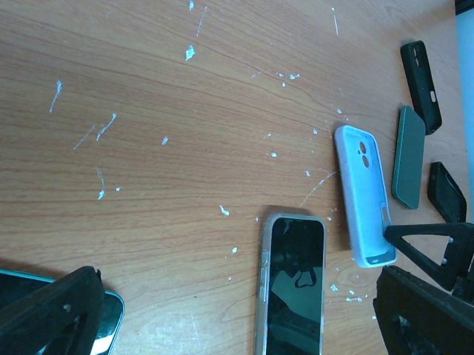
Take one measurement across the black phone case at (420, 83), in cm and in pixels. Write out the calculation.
Physical size ≈ 15.2 cm
Endpoints: (411, 42), (432, 133)
Size in the image = √((432 − 411)² + (133 − 42)²) = 93 px
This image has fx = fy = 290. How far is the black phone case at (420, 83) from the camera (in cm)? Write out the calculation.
Depth = focal length × physical size ÷ size in the image = 290 × 15.2 ÷ 93 = 47.4 cm
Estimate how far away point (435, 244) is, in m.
0.476
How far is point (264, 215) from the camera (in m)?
0.245
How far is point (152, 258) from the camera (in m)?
0.184
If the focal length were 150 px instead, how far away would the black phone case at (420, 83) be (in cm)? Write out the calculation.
Depth = focal length × physical size ÷ size in the image = 150 × 15.2 ÷ 93 = 24.5 cm
